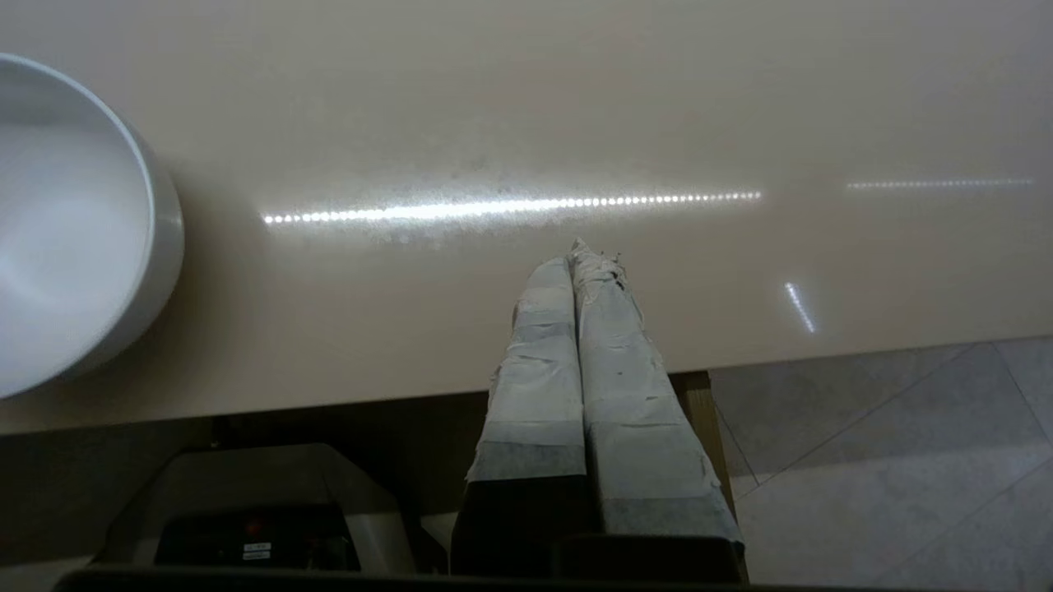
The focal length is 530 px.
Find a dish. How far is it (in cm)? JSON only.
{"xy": [67, 229], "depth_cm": 21.8}
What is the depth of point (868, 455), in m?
1.25
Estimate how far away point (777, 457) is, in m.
1.21
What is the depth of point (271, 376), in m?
0.24
